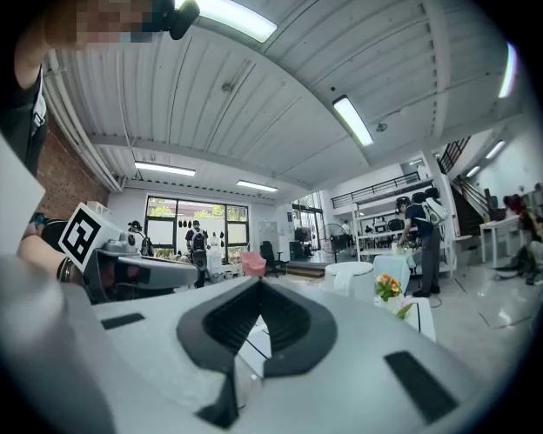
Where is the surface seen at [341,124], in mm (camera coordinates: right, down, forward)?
(1070, -1373, 1611)

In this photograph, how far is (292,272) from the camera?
13.081ft

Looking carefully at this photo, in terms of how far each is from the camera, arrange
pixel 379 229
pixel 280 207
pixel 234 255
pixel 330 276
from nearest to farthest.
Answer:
pixel 330 276 → pixel 379 229 → pixel 234 255 → pixel 280 207

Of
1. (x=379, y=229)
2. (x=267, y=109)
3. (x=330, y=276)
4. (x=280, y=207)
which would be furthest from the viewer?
(x=280, y=207)

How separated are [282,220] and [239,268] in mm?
2473

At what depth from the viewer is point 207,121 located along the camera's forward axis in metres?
1.54

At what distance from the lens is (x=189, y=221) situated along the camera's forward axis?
3714 mm

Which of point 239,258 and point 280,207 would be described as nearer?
point 239,258

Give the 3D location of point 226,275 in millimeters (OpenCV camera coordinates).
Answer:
(-1415, 1875, 3869)

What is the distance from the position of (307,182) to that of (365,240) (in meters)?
2.36

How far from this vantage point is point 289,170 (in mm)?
3185

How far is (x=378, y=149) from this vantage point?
232.6 centimetres

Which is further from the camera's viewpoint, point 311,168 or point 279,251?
point 279,251

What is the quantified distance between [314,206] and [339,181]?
95.26 inches

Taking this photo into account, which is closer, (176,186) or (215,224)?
(176,186)

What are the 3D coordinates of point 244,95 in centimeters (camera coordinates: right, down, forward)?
(-31.7, -150.8, 124.5)

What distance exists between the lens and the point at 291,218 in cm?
541.9

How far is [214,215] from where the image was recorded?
4.28m

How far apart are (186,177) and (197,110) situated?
2.14 meters

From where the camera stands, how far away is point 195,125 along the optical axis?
155.7 cm

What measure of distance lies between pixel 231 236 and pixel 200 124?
3.71m

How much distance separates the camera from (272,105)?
144.4cm

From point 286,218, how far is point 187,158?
4237 mm
